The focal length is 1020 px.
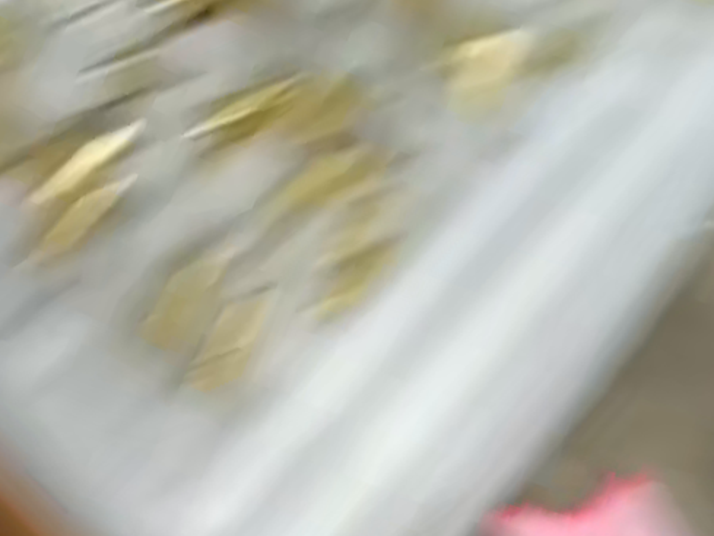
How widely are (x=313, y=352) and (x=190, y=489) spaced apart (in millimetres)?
63

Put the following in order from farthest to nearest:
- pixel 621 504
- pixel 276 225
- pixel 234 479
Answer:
pixel 621 504 → pixel 276 225 → pixel 234 479

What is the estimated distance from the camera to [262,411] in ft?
1.15

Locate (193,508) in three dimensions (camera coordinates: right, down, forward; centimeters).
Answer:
(-5.6, 8.1, 34.3)

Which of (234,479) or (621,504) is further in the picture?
(621,504)

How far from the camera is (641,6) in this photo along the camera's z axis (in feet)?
1.44

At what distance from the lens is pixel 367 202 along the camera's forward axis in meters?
0.39

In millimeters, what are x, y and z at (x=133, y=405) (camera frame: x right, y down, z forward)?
(-79, 48, 354)

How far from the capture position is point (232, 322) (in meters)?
0.35

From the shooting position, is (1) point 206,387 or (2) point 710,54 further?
(2) point 710,54

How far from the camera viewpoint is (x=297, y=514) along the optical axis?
0.34m

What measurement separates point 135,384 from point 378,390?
85mm

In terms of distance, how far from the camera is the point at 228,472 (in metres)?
0.34

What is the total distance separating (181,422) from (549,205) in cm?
16.1

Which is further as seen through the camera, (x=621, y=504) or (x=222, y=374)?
(x=621, y=504)

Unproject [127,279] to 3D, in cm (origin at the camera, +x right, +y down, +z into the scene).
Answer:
(-8.3, 0.4, 36.3)

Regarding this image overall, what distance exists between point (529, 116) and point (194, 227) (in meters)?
0.14

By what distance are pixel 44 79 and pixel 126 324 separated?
102 millimetres

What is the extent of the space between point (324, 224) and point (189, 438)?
3.67 inches

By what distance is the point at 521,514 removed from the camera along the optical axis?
41.1 cm

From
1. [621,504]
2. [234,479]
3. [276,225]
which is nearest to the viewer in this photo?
[234,479]

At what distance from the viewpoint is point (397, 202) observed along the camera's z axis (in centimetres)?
38.8

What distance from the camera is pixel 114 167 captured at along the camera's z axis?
14.48 inches
